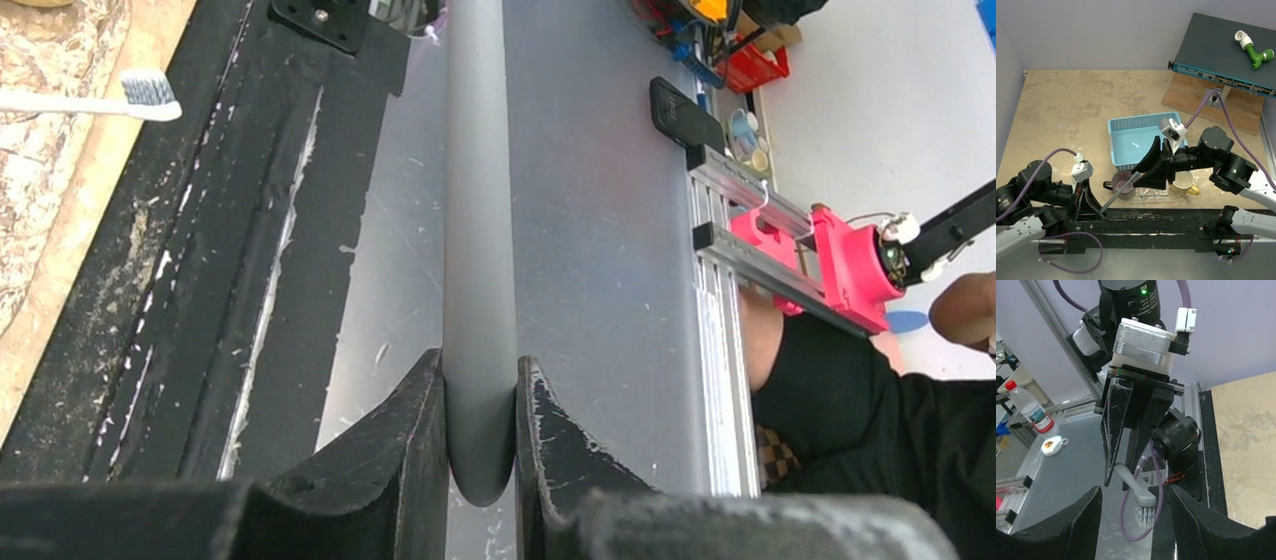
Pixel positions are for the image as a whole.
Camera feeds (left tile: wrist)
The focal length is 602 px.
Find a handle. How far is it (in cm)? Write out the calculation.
Position in the image: (481, 193)
Edges: (444, 217), (511, 217)
Size in pixels = 511 - 444 = 67 px
Physical size: about 1.3 cm
Distance = focal length * physical size / size in pixels = 602 * 1.3 / 67 = 11.7 cm
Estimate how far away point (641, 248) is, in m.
0.636
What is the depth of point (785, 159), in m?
2.732
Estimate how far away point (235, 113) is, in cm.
39.7
